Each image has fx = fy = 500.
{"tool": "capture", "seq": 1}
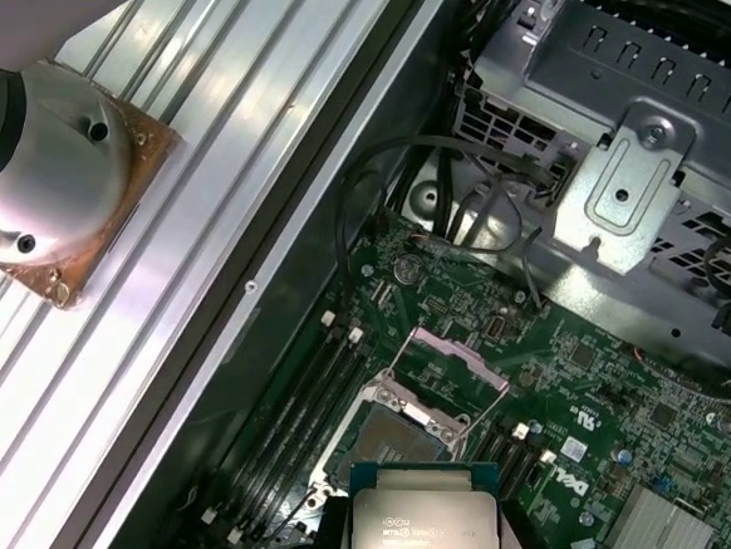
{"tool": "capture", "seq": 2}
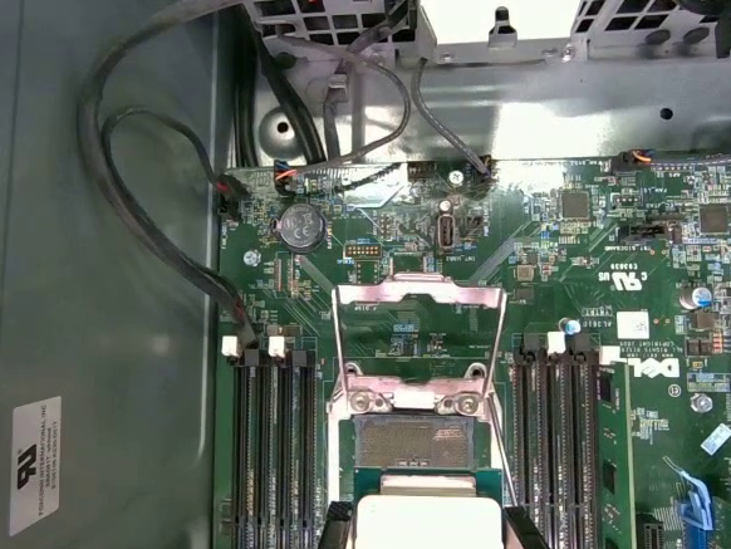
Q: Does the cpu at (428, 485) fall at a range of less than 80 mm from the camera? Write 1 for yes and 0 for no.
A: 0
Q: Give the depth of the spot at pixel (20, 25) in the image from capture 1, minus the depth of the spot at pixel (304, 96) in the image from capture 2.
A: -56 mm
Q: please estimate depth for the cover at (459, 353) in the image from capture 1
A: 270 mm
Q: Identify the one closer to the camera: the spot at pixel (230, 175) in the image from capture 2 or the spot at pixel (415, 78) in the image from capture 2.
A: The spot at pixel (415, 78) in the image from capture 2
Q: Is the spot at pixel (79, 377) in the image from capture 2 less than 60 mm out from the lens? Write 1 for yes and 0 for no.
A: 0
